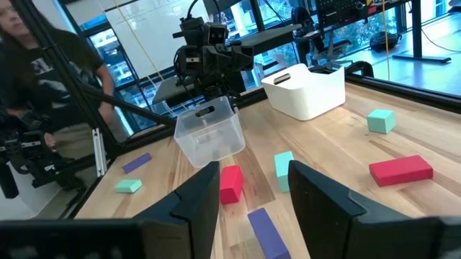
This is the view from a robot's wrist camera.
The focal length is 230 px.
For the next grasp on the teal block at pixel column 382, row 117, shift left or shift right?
right

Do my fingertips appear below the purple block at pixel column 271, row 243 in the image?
no

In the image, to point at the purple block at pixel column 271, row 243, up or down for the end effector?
down

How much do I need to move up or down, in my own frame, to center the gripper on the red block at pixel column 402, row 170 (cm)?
down: 9.2

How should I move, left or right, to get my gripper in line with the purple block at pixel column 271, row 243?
right

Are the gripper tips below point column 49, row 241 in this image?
no

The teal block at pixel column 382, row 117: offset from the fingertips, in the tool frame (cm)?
right: 22.9; down: 5.8; forward: 26.7

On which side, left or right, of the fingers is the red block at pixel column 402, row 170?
right

